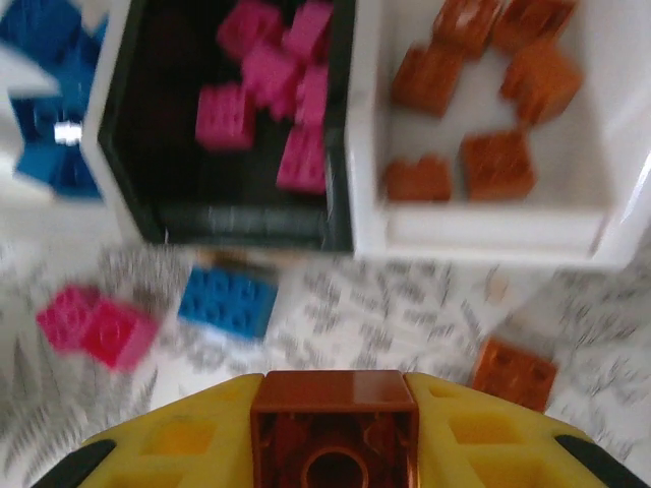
Starting at the middle of the photo, does the path to the orange tray at pixel (478, 226) head away from or towards the right border?

Towards

Would nudging the camera rightward bring the orange tray at pixel (478, 226) closer to the middle of the view?

Yes

